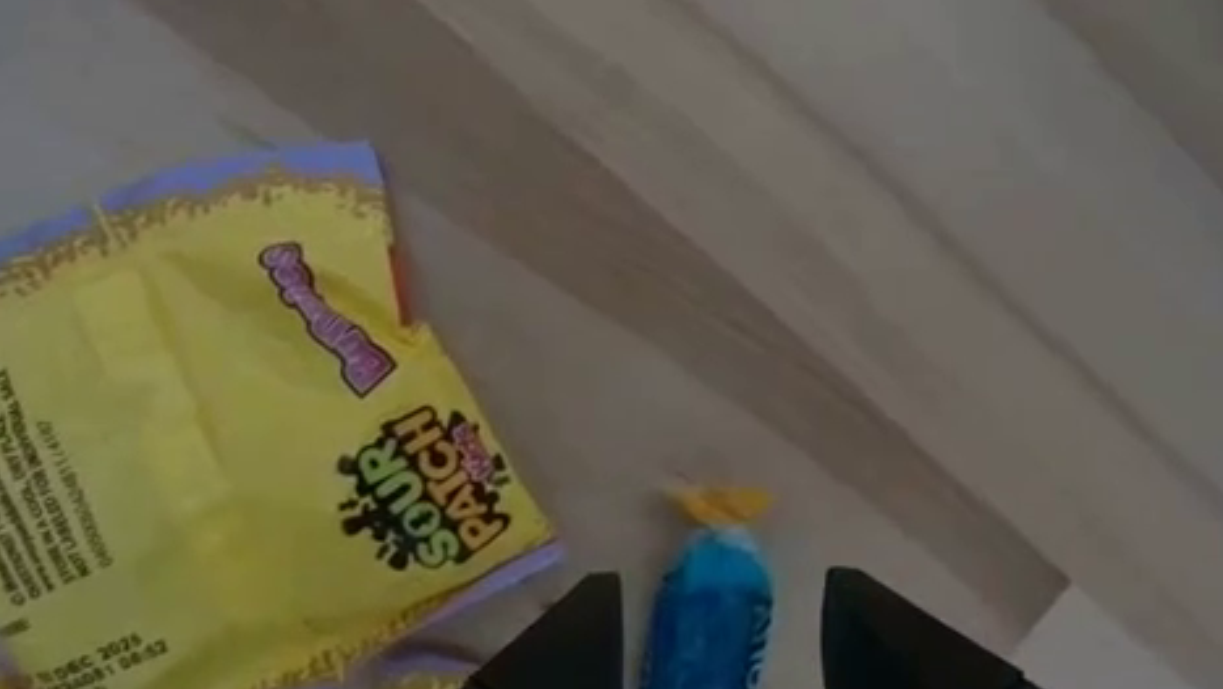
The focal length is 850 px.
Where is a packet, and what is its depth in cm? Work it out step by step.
Position in the image: (145, 438)
Edges: (75, 210), (298, 684)
Span in pixels = √((298 − 75)² + (684 − 210)²) = 524 px
Physical span ≈ 7.5 cm
Distance from the camera = focal length × physical span / span in pixels = 850 × 7.5 / 524 = 12.2 cm
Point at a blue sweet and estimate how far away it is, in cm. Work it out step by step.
Position in the image: (705, 632)
Edges: (650, 609), (768, 630)
Span in pixels = √((768 − 650)² + (630 − 609)²) = 120 px
Physical span ≈ 1.9 cm
Distance from the camera = focal length × physical span / span in pixels = 850 × 1.9 / 120 = 13.5 cm
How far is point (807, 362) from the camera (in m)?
0.14
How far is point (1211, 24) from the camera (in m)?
0.14
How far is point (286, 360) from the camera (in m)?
0.12
